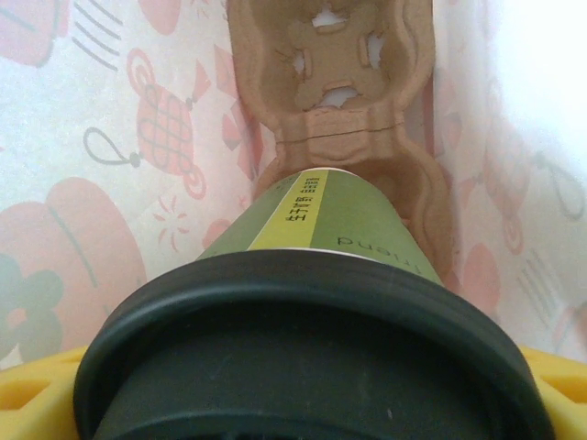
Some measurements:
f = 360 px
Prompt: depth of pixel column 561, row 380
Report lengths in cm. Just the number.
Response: 6.9

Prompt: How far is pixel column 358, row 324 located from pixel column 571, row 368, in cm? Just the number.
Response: 4.8

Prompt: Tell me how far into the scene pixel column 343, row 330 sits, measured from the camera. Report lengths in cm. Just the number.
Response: 5.7

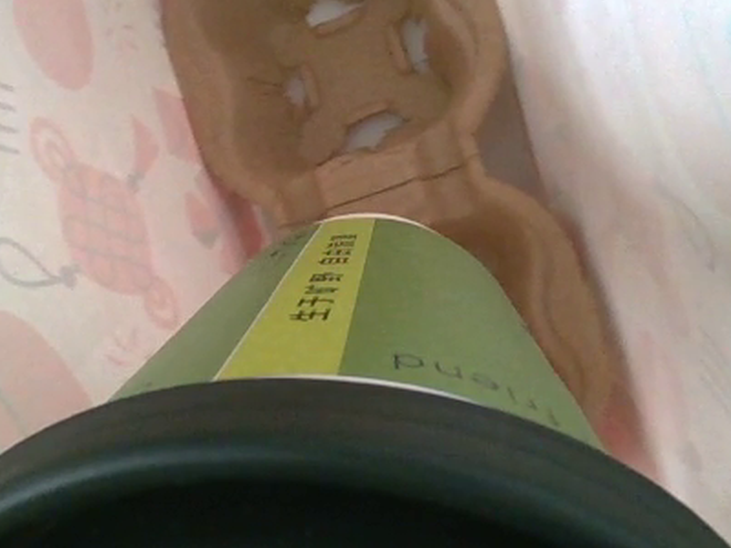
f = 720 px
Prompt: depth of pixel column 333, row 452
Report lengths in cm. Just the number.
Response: 5.3

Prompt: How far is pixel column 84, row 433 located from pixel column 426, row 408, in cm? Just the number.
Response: 2.8

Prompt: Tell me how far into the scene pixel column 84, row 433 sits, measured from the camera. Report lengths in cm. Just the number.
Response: 5.7

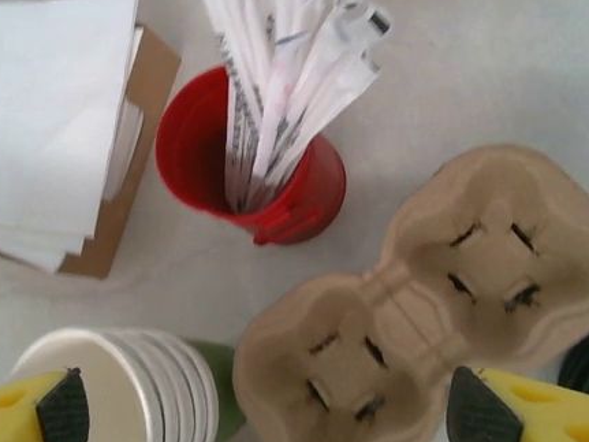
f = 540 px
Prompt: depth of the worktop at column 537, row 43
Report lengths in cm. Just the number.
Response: 38.1

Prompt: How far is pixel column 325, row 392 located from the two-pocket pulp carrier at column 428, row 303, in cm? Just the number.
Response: 9.2

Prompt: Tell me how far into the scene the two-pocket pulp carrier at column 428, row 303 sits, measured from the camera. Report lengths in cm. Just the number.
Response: 28.8

